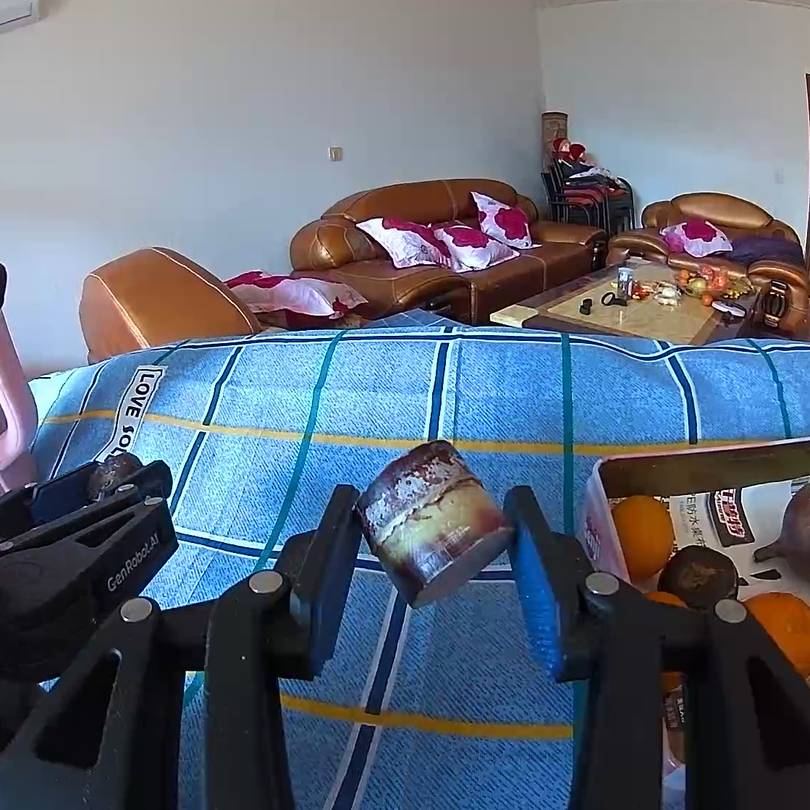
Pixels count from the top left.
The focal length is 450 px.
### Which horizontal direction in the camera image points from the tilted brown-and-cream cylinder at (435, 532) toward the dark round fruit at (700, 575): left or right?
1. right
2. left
1

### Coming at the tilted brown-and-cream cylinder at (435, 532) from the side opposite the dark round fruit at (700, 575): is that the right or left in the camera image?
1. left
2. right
1

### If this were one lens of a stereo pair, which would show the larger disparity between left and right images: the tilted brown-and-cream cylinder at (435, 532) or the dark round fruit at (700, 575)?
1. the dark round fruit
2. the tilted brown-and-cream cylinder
2

